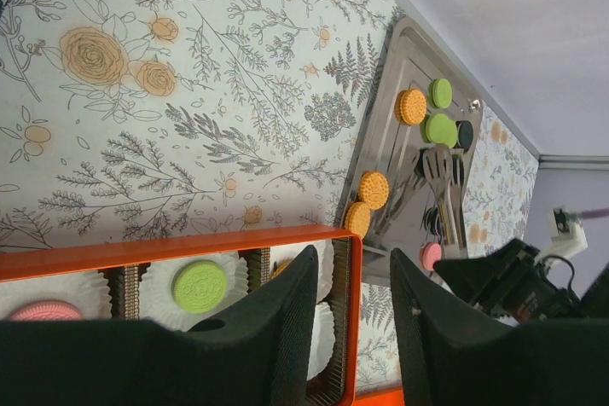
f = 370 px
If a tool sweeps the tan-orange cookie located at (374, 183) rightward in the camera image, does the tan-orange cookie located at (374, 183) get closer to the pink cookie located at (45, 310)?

No.

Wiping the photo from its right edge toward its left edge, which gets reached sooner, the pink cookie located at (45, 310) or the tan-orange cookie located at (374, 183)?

The tan-orange cookie.

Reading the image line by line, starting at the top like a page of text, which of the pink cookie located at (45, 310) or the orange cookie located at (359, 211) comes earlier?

The orange cookie.

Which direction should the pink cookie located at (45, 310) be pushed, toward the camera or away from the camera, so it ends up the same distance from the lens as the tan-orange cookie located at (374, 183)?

Away from the camera.

